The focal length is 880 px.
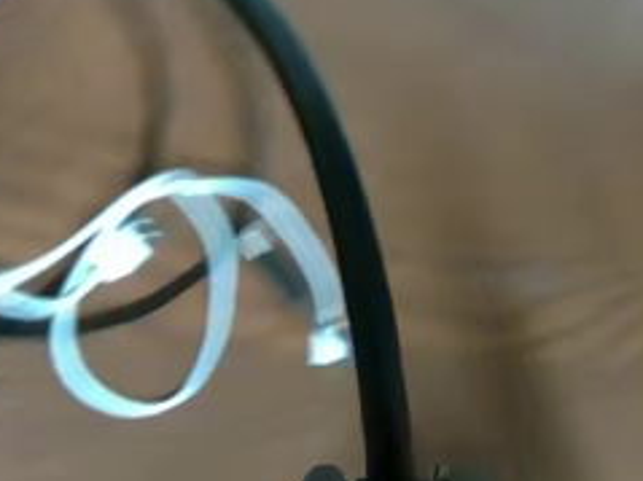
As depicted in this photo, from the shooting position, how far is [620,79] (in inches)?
24.00

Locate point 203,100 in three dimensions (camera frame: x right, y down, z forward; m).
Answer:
(-0.047, -0.057, 0.359)

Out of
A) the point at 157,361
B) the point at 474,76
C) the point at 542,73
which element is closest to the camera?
the point at 157,361

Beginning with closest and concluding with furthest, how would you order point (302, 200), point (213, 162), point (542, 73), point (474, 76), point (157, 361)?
point (157, 361) < point (213, 162) < point (302, 200) < point (474, 76) < point (542, 73)

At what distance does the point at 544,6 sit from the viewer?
54.6 centimetres

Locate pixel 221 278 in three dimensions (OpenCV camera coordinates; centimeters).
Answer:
(-3.9, 1.5, 36.0)

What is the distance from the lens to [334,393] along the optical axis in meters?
0.398

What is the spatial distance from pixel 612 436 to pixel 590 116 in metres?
0.214

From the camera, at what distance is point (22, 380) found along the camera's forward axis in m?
0.302

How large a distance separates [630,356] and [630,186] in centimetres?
12.0

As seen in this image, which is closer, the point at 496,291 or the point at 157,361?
the point at 157,361

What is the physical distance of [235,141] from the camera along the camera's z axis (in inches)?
14.54

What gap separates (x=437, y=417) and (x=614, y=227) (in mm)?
225

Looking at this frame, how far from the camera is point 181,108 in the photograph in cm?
35.2

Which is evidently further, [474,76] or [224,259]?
[474,76]

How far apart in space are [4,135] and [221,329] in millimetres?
113

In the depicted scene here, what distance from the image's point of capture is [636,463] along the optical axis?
58.4cm

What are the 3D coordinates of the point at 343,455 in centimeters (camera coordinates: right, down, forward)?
(1.1, 9.7, 39.9)

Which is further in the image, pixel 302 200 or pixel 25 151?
pixel 302 200

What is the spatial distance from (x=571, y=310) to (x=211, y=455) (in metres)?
0.279

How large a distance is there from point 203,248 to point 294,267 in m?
0.049

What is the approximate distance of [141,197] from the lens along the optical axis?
13.28 inches

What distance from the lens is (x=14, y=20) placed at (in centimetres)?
30.8
